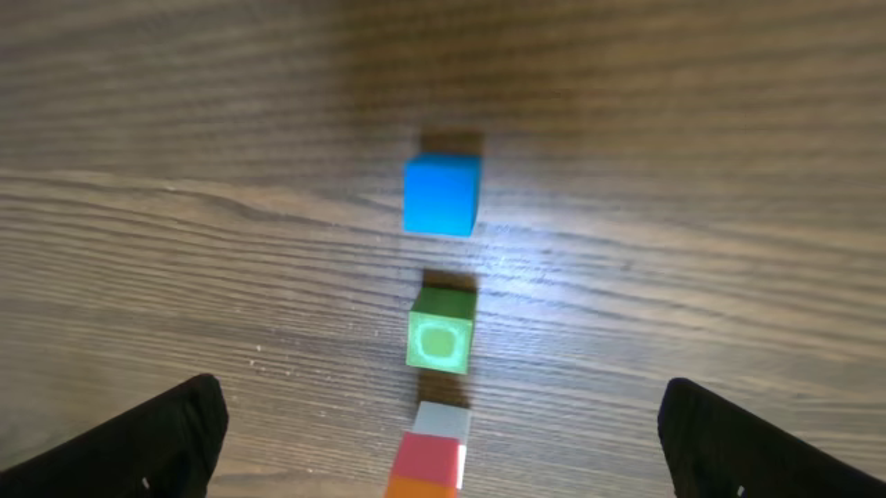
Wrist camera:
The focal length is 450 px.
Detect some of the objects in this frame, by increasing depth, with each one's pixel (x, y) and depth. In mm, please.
blue cube: [442, 190], 169 mm
green cube: [440, 321], 186 mm

